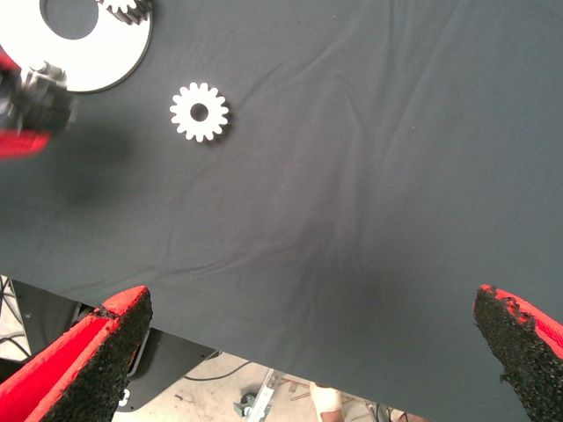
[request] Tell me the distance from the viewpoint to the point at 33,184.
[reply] 332 mm.
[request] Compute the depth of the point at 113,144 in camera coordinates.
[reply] 329 mm.
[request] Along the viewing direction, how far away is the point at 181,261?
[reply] 357 mm.
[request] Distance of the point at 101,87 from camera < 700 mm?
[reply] Yes.
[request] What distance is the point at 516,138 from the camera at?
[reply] 360 mm.
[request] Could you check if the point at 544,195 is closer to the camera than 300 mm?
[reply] No.
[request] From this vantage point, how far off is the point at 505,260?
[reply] 385 mm.
